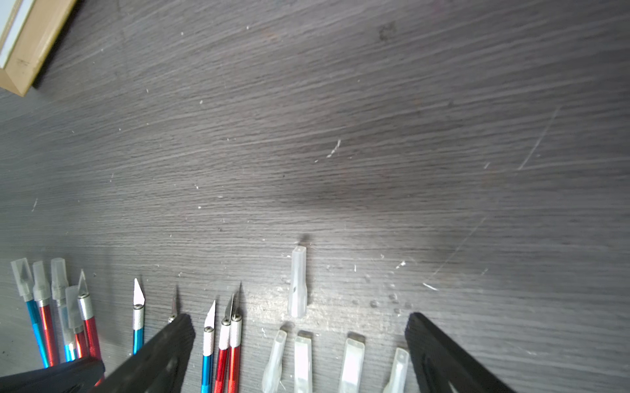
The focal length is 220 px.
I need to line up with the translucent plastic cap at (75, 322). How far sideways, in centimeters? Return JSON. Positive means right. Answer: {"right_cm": -24.1}
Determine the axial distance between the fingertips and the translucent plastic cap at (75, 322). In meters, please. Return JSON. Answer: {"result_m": 0.086}
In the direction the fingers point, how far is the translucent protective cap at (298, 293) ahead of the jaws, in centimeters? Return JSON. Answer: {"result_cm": 3.7}
